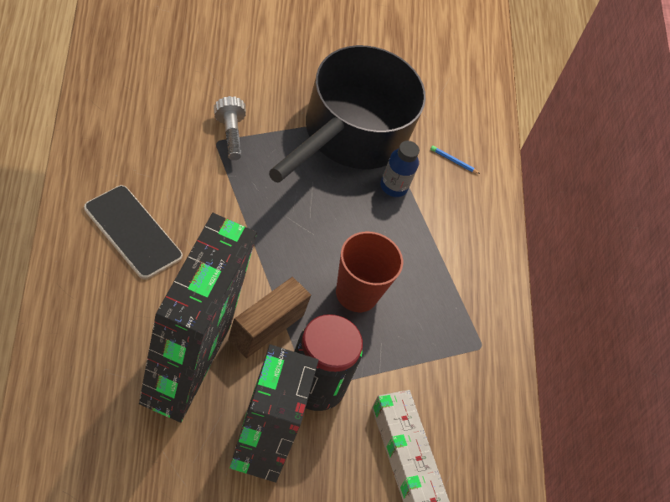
<question>Which one's further back, the point at x=458, y=39 or the phone at x=133, y=232?</question>
<answer>point at x=458, y=39</answer>
<question>Which one's further back, the pot at x=363, y=102 or the block at x=269, y=317?</question>
<answer>pot</answer>
<question>Which one's further back, the point at x=461, y=195 or the box at x=196, y=316?</question>
<answer>point at x=461, y=195</answer>
<question>Which one's further back, the point at x=639, y=17 or the point at x=149, y=353?</question>
<answer>point at x=639, y=17</answer>
<question>Which one's further back, the point at x=569, y=118 or the point at x=397, y=93?</question>
<answer>point at x=569, y=118</answer>
<question>Camera distance of the point at x=146, y=268? Answer in centimeters. Number only.</question>
<answer>180</answer>
